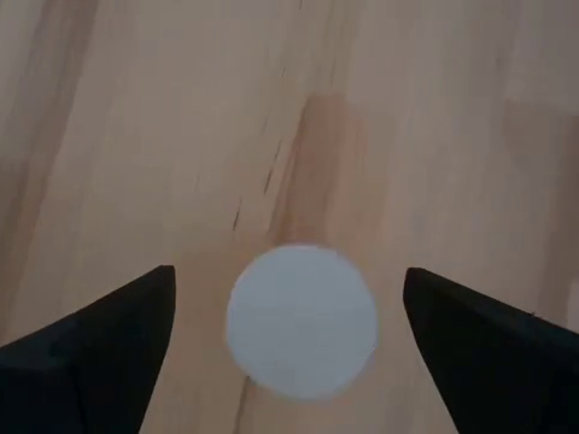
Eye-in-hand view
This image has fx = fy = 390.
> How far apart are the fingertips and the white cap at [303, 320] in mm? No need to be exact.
10 millimetres
